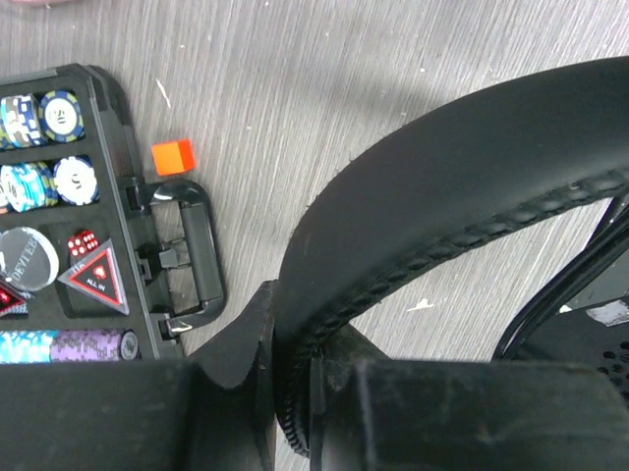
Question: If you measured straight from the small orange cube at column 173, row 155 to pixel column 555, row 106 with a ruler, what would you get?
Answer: That's roughly 325 mm.

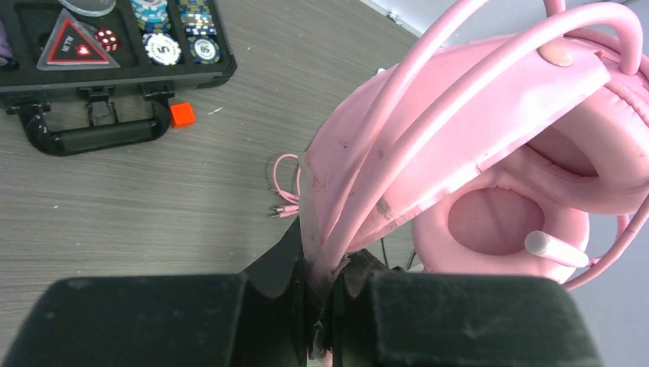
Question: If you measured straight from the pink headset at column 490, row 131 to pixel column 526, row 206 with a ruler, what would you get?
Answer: That's roughly 117 mm.

